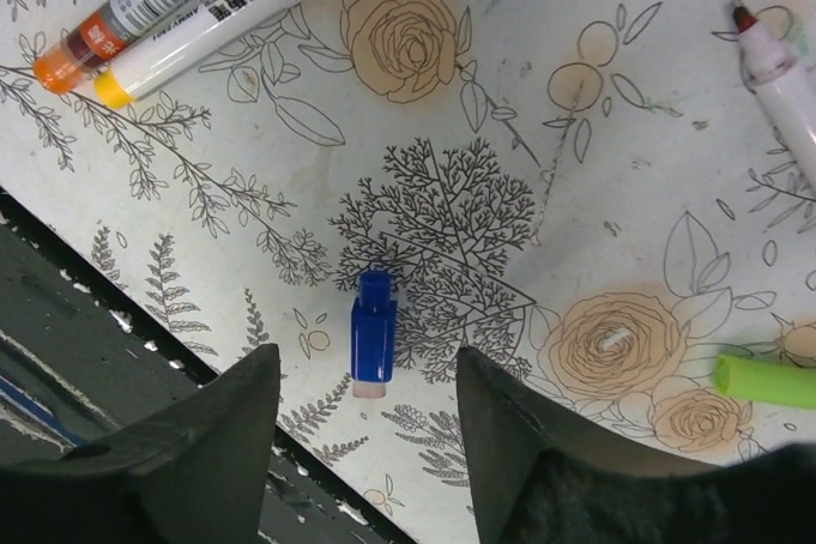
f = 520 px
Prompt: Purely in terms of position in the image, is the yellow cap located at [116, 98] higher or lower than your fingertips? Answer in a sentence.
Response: The yellow cap located at [116, 98] is higher in the image.

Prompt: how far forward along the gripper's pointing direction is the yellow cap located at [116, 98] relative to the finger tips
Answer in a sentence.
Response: The yellow cap located at [116, 98] lies ahead of the gripper tips, along the gripper axis, by 0.037 m.

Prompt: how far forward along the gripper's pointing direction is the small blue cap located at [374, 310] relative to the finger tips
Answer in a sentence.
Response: The small blue cap located at [374, 310] lies ahead of the gripper tips, along the gripper axis, by 0.011 m.

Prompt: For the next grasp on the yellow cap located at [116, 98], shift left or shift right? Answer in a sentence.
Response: In this image, the yellow cap located at [116, 98] sits on the gripper's left.

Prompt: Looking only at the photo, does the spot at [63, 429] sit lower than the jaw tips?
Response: Yes.

